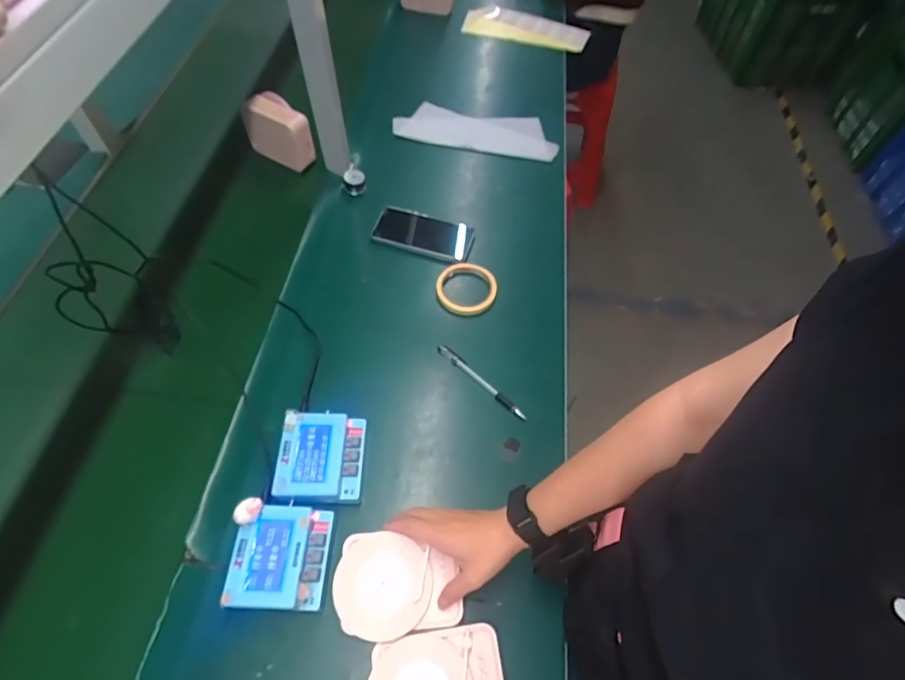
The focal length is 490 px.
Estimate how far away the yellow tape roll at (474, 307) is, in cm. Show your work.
Edge pixels: (435, 289), (497, 289)
Actual size ≈ 9.9 cm
Apparent size = 497 − 435 = 62 px
Depth = focal length × actual size ÷ apparent size = 490 × 9.9 ÷ 62 = 78.2 cm
